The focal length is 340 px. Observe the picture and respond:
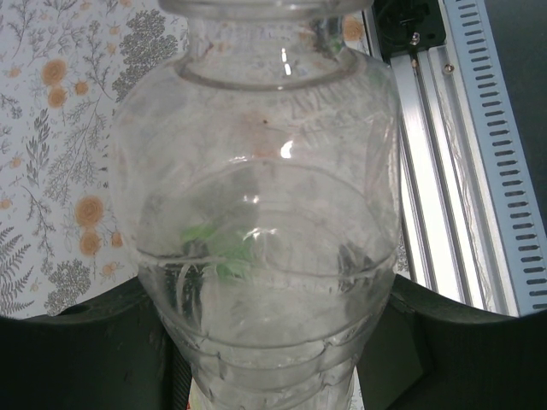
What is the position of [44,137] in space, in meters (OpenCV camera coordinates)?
(-0.309, -0.094, 0.455)

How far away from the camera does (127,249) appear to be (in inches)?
15.98

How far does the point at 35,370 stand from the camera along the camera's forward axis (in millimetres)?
45

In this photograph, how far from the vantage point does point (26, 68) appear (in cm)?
48.1

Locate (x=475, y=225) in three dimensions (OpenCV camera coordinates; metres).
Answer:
(0.211, 0.021, 0.342)

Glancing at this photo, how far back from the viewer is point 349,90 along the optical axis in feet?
1.205

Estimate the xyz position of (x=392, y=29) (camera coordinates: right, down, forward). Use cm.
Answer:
(14.0, -20.2, 38.1)

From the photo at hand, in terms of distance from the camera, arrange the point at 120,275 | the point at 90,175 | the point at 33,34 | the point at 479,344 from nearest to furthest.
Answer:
the point at 479,344 → the point at 120,275 → the point at 90,175 → the point at 33,34

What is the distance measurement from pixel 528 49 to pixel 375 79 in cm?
16.5

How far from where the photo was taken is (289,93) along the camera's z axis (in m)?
0.351

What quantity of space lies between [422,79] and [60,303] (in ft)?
1.664

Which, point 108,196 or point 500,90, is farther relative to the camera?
point 108,196

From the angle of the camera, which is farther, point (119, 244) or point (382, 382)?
point (119, 244)

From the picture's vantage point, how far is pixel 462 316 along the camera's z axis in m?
0.068

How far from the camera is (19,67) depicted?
0.483 meters

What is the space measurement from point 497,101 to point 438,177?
10.6cm

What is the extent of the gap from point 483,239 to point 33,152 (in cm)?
56.4

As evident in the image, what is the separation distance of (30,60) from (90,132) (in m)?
0.163

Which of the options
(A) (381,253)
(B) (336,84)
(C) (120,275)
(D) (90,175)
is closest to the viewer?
(A) (381,253)

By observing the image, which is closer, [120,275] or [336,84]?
[336,84]

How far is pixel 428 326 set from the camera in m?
0.066

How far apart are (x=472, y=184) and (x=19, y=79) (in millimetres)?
612

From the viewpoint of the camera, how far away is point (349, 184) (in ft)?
1.127
